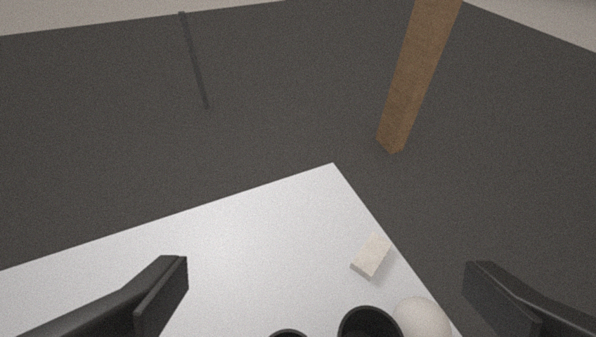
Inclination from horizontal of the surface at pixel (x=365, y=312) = 87°
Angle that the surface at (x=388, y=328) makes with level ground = 87°
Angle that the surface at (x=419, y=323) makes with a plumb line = 67°
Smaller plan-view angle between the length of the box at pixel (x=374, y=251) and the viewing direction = 38°
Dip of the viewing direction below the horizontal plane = 47°
